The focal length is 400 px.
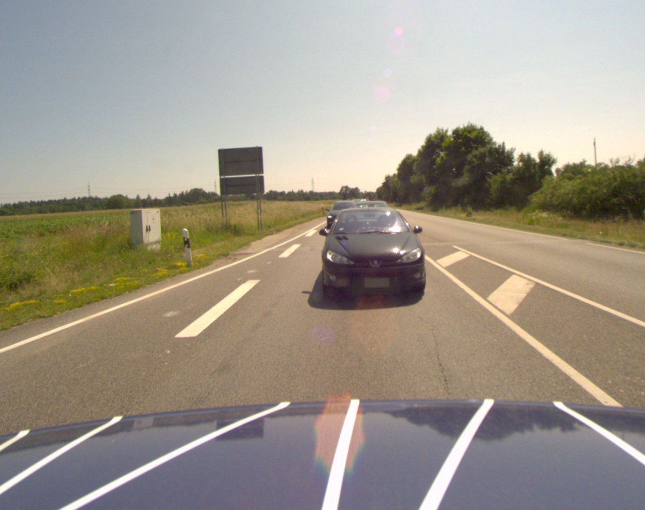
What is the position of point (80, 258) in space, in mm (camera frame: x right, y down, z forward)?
(-6497, 18, 11465)

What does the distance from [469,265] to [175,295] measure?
6440 millimetres

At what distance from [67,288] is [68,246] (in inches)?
166

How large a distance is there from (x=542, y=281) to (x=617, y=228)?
1254 centimetres

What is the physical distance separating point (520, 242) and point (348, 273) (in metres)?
9.73

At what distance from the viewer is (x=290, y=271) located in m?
9.66

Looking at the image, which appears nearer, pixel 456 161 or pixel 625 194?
pixel 625 194

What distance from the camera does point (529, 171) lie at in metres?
29.1

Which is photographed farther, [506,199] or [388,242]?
[506,199]

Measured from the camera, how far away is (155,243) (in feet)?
44.6

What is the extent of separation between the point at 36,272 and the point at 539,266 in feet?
37.8

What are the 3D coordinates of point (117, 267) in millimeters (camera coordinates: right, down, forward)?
(-5364, 259, 11162)

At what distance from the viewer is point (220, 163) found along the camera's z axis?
2043cm

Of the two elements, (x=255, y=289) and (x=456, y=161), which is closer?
(x=255, y=289)

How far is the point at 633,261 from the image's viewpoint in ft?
29.5

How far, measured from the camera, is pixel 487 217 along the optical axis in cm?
2630

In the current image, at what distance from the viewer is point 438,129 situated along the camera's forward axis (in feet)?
172

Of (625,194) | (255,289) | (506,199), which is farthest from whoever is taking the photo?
(506,199)

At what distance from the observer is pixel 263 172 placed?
795 inches

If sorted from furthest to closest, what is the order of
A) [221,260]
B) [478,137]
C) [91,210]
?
[91,210], [478,137], [221,260]

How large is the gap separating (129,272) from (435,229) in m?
13.9

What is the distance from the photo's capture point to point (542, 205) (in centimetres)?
2464

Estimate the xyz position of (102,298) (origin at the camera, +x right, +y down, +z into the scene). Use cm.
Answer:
(-396, 74, 778)
